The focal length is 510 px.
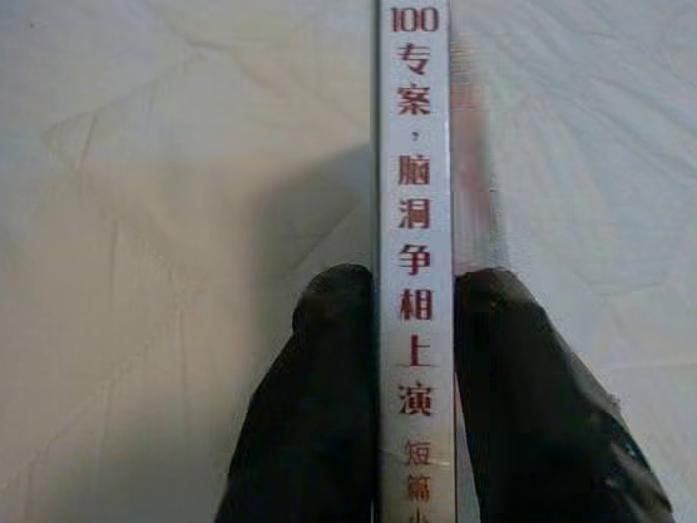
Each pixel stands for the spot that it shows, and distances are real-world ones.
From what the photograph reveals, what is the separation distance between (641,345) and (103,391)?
202 millimetres

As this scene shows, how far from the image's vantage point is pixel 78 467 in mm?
145

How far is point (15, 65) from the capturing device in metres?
0.205

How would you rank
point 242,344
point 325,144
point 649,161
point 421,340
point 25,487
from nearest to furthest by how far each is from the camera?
point 421,340 → point 25,487 → point 242,344 → point 325,144 → point 649,161

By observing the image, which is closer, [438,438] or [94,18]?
[438,438]

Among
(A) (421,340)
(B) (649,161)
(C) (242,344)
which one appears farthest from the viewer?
(B) (649,161)

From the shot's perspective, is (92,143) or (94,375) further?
(92,143)

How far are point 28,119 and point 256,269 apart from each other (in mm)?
103

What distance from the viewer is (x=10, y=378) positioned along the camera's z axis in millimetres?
150

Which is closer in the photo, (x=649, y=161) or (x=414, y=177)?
(x=414, y=177)

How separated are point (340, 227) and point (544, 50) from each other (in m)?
0.185

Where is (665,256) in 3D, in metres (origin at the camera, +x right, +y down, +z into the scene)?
(0.150, -0.002, 0.235)

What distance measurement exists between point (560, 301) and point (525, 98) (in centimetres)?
11.9

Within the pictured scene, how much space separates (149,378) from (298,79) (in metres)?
0.143

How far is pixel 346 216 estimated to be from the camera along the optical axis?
0.206 meters

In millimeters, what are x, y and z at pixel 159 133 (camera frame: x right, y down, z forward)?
(-73, -49, 201)

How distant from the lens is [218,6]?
247 millimetres

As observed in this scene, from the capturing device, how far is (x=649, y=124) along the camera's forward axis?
0.925 feet

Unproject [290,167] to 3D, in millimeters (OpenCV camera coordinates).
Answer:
(-23, -38, 207)

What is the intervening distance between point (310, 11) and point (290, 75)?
0.175 feet

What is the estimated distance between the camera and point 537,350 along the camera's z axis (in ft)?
0.222

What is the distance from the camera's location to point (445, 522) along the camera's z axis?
0.215ft

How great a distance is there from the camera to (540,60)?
0.940 feet
